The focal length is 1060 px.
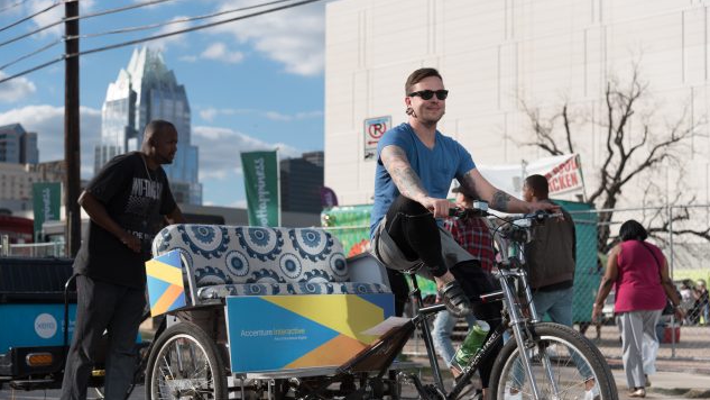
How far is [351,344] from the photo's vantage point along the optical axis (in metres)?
6.02

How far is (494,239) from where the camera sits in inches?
201

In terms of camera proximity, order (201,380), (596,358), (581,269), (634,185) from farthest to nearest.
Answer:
(634,185) > (581,269) > (201,380) > (596,358)

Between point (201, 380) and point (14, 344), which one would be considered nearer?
point (201, 380)

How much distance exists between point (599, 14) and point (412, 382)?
50570mm

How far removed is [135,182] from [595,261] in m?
14.1

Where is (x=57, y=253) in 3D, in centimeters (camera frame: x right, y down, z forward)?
(-690, 124, 2468)

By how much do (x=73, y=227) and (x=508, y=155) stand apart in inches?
1588

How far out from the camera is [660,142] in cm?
5032

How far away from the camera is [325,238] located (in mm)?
7000

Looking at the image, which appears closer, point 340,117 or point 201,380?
point 201,380

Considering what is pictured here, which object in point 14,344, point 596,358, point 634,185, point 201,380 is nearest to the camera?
point 596,358

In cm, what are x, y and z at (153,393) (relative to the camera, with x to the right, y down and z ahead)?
(-120, 115, 630)

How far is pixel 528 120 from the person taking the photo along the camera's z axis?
2182 inches

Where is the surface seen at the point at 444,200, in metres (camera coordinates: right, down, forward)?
(0.41, 0.00, 4.89)

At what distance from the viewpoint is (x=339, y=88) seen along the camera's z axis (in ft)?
217

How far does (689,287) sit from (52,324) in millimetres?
23937

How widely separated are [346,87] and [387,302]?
60048 mm

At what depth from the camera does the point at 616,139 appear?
45357 mm

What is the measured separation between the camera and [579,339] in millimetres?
4596

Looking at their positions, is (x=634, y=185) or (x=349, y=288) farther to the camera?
(x=634, y=185)

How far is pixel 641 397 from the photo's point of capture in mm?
9965

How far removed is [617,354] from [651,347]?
261 inches
